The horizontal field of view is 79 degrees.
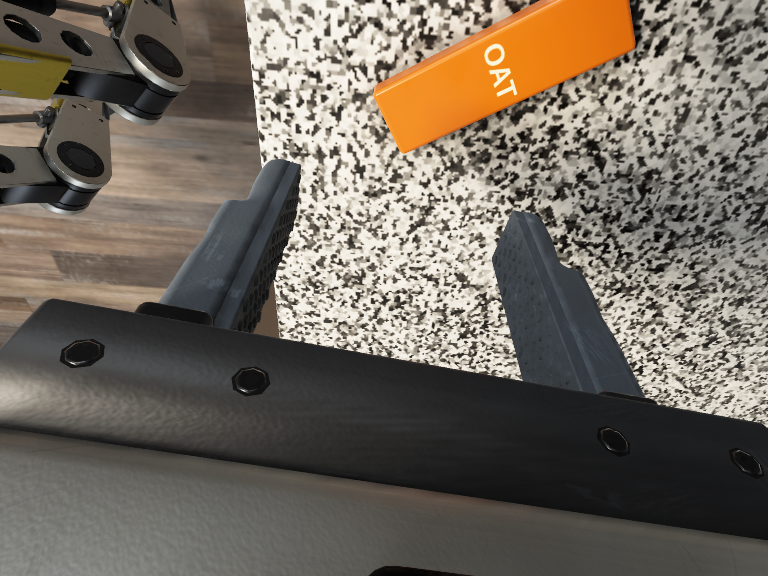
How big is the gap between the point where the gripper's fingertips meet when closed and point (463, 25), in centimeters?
13.1

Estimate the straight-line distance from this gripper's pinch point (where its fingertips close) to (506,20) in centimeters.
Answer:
13.0

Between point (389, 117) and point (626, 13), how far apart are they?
11.4 centimetres

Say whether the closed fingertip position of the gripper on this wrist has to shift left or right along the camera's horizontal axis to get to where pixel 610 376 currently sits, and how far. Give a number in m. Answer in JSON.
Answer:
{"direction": "right", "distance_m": 0.040}

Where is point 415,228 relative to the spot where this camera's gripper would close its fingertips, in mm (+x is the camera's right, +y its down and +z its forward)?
(14, -14, 145)

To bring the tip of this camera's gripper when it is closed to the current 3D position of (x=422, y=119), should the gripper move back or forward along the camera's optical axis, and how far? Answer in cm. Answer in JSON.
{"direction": "forward", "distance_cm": 8.6}

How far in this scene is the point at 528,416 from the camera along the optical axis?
0.214 ft

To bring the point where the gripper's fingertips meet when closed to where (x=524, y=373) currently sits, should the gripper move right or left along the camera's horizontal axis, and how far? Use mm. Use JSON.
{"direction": "right", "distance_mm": 29}

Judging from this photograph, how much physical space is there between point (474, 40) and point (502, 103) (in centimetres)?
3.2

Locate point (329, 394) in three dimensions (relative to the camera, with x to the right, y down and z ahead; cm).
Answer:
(-0.7, 1.4, 6.1)

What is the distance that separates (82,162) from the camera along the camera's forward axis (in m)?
0.762

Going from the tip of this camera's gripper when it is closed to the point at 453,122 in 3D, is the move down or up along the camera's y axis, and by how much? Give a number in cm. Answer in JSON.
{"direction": "up", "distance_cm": 6.1}

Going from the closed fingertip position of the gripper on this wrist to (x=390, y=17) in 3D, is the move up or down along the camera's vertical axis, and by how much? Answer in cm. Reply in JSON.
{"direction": "up", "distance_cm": 10.6}

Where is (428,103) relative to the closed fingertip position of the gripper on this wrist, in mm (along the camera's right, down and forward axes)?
(16, -68, 81)

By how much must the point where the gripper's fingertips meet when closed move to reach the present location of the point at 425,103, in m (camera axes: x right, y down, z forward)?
(0.015, -0.068, 0.081)

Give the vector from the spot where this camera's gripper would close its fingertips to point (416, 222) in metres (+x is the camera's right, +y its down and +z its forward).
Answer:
(0.015, -0.017, 0.142)

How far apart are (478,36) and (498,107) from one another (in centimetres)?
3.4

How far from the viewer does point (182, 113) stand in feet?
3.825

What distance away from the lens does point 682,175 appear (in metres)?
0.267

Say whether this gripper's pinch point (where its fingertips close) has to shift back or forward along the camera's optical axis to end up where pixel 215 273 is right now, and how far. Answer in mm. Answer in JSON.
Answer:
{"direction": "back", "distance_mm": 58}
